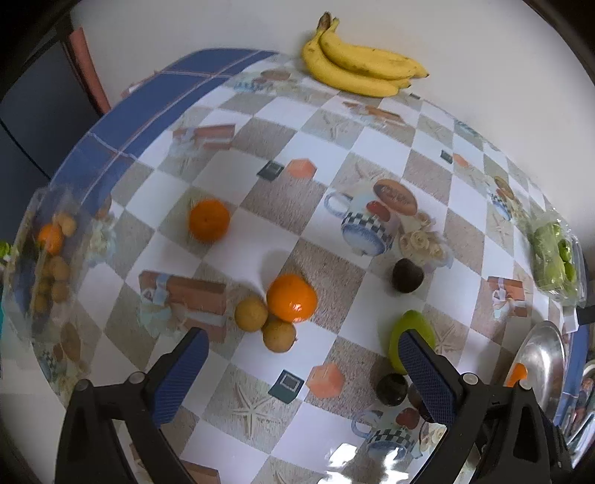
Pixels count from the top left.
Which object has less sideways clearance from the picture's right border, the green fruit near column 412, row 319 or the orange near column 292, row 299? the green fruit
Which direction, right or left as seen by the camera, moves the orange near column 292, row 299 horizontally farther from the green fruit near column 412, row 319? left
